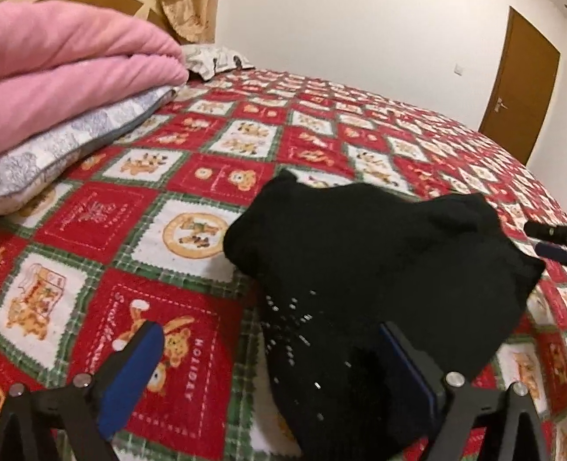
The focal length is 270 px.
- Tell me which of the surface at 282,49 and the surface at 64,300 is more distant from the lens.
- The surface at 282,49.
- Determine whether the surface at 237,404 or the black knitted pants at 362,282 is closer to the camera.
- The surface at 237,404.
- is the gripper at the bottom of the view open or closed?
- it's open
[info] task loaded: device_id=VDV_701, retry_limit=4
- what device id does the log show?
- the log shows device id VDV_701.
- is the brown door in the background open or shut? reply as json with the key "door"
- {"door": "shut"}
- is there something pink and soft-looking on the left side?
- yes, there's a thick pink bundle of bedding on the left.
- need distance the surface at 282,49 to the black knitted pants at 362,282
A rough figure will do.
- 228 cm.
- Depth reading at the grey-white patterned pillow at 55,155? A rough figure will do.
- 19 cm.
